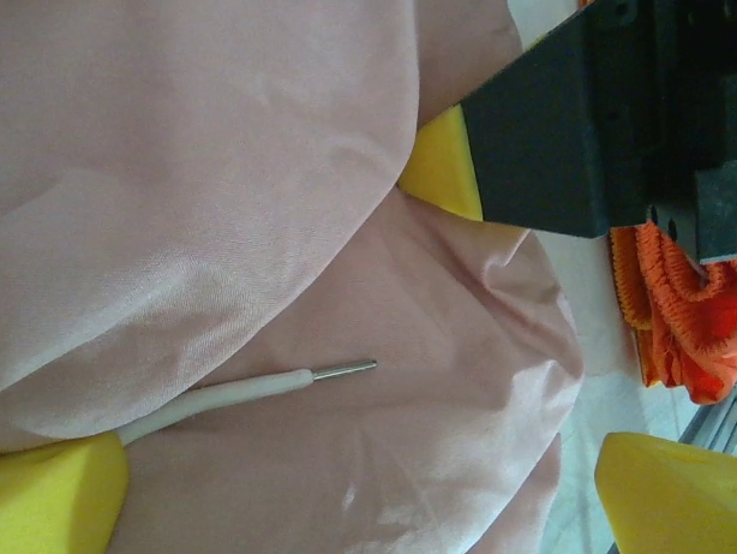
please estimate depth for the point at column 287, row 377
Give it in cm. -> That's 11.3 centimeters.
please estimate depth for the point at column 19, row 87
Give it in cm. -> That's 7.7 centimeters.
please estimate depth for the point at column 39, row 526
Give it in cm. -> That's 6.9 centimeters.
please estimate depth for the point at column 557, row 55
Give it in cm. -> That's 11.8 centimeters.
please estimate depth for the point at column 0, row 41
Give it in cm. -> That's 7.6 centimeters.
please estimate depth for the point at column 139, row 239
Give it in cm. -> That's 7.7 centimeters.
